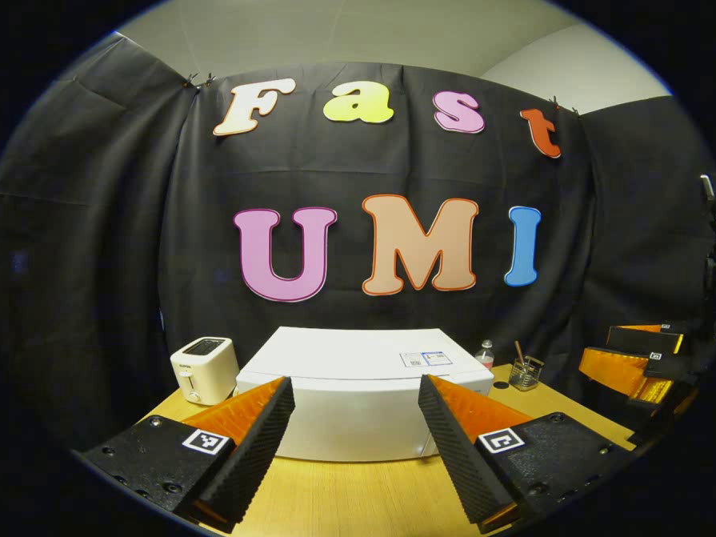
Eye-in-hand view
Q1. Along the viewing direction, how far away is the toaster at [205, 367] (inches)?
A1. 18.9 in

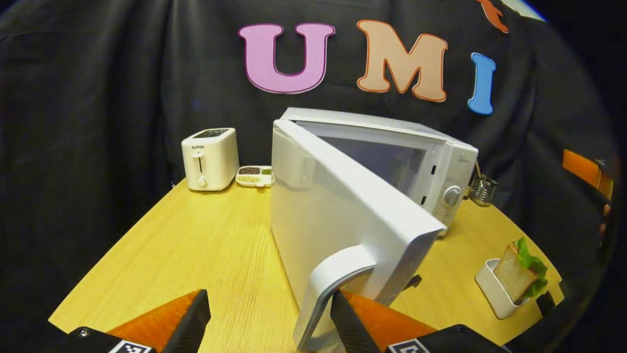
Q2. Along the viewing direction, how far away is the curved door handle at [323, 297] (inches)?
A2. 5.1 in

